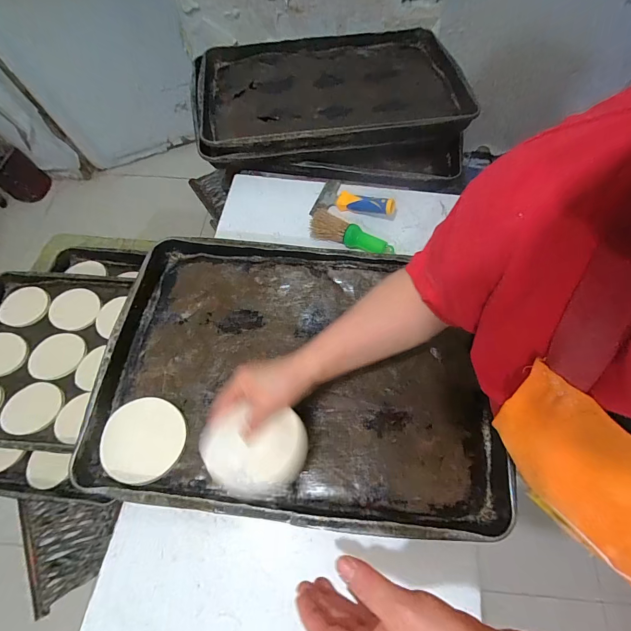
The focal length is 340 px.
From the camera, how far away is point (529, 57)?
87.3 centimetres

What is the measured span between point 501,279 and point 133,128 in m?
1.565

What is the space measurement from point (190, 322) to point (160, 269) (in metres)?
0.114

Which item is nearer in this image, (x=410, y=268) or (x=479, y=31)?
(x=410, y=268)

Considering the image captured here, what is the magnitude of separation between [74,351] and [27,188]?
1000 mm

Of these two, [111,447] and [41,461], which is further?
[41,461]

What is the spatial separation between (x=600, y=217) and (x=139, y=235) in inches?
72.65

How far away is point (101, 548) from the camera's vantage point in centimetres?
94.1

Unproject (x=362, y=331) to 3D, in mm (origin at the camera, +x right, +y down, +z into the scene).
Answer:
(61, 19, 417)

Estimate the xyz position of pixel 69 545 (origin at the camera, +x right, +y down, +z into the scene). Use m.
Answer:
(-0.602, 0.568, 0.936)

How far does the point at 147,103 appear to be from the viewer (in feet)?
4.193

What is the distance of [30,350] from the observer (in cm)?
85.5

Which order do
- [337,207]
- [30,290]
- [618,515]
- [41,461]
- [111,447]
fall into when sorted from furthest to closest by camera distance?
[30,290], [41,461], [337,207], [111,447], [618,515]

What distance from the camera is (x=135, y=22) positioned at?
1026 mm

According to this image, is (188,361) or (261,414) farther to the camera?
(188,361)

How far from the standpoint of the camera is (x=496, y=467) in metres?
0.469

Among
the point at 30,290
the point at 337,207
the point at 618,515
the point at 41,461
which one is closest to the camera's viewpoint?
the point at 618,515

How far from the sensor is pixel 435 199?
25.65 inches

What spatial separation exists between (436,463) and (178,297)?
49.1cm

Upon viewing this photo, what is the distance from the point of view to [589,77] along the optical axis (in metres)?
0.927

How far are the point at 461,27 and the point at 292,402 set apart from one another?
1.015 meters

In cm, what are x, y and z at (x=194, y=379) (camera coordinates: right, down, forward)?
(-18.5, 9.8, 56.2)

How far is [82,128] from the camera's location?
1314 mm
